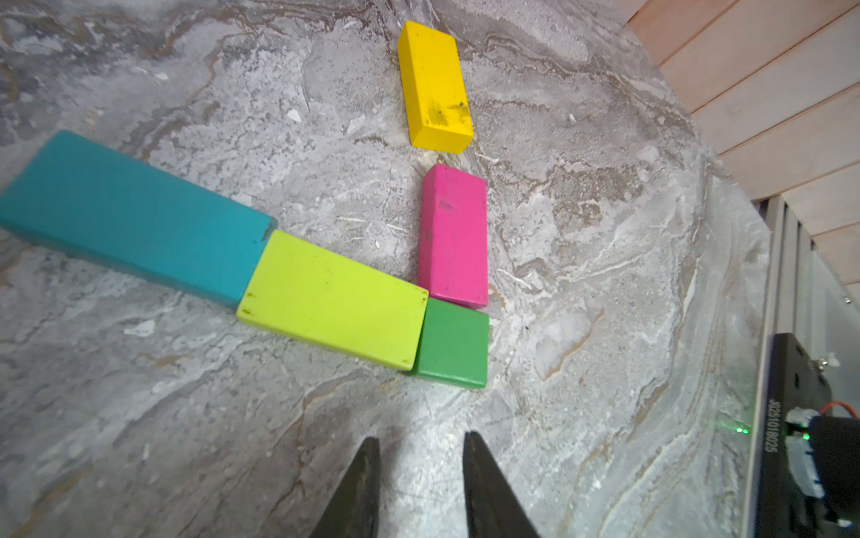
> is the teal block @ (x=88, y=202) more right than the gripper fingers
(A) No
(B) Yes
(A)
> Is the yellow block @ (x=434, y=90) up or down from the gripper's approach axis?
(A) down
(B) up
(B)
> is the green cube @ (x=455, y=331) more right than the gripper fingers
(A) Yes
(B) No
(A)
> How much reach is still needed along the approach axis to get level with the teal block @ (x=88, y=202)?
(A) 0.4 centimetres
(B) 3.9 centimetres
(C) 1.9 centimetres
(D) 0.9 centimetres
(C)
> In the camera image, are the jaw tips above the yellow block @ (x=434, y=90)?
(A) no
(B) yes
(A)
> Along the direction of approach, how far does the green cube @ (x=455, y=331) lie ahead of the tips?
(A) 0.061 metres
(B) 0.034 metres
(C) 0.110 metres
(B)
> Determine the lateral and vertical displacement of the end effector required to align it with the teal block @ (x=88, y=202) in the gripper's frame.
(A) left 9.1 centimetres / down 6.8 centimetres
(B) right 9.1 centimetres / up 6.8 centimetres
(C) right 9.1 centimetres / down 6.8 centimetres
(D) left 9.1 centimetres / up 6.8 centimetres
(D)
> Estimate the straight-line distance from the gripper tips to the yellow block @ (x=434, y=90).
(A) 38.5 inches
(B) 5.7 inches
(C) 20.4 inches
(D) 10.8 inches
(B)
